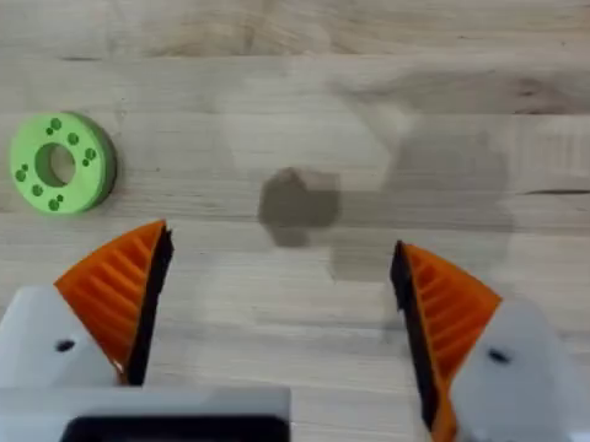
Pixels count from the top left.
> Estimate depth: the lime-green disc. [inches]
Roughly 14.9 inches.
> What's the grasp width for the lime-green disc, in inches?
3.6 inches
